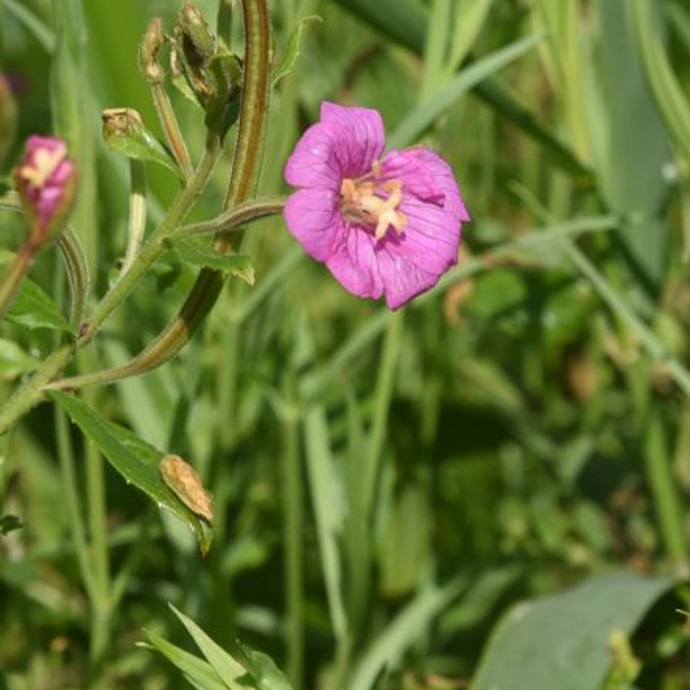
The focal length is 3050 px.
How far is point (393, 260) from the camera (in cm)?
37.7
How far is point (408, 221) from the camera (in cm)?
37.8
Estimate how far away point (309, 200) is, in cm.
36.2
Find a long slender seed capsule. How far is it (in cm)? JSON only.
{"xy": [245, 130], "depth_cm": 35.8}
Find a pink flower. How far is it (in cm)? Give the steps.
Pixel: (373, 206)
Edge pixels: (309, 128), (435, 284)
Span in pixels = √((435 − 309)² + (284 − 128)²) = 201 px
True span ≈ 2.5 cm
Depth = focal length × true span ÷ span in pixels = 3050 × 2.5 ÷ 201 = 37.9 cm
